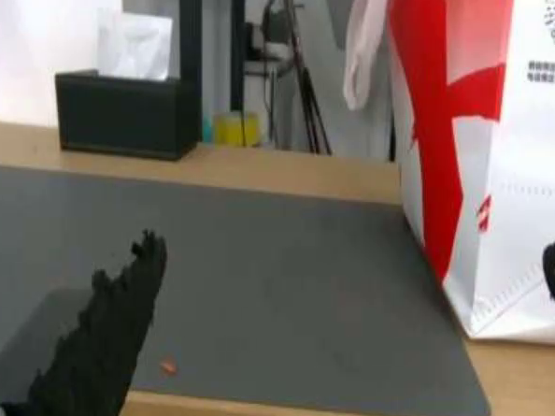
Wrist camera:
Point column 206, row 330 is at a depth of 0.36 m.
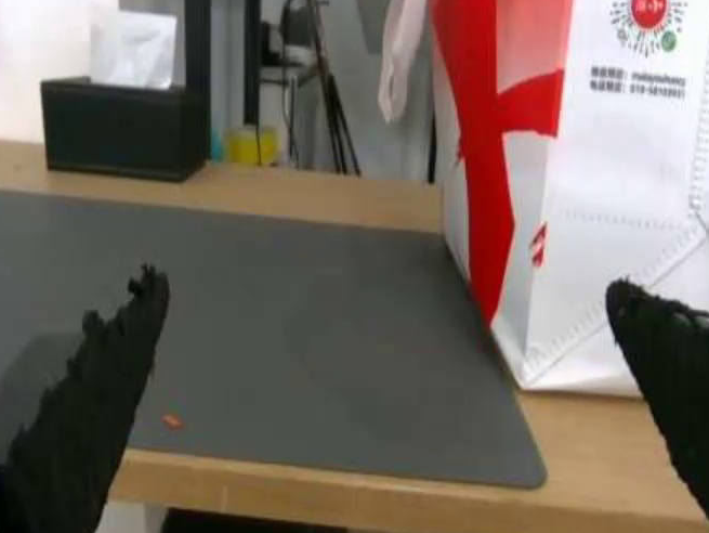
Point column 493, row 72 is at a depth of 0.35 m.
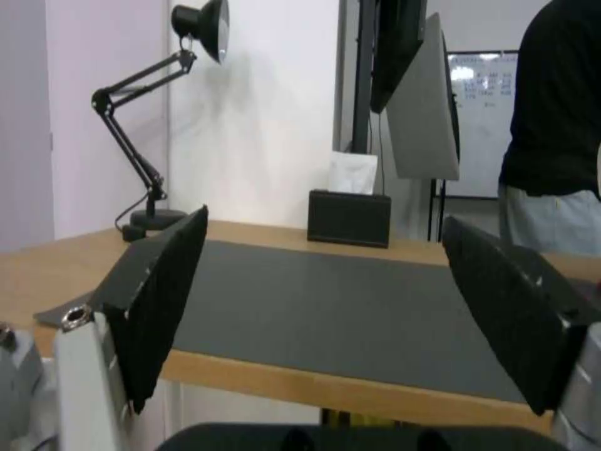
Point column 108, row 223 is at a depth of 0.97 m.
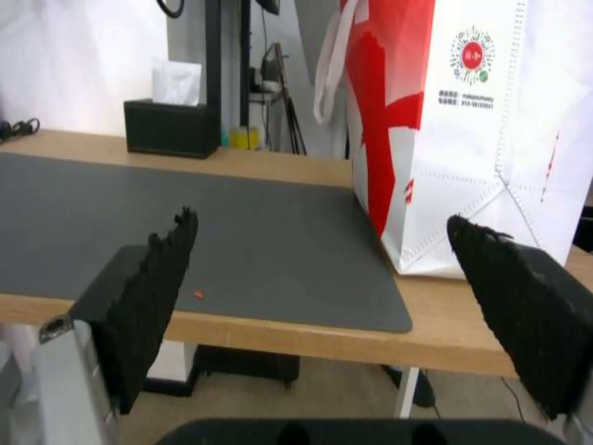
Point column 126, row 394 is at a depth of 0.08 m.
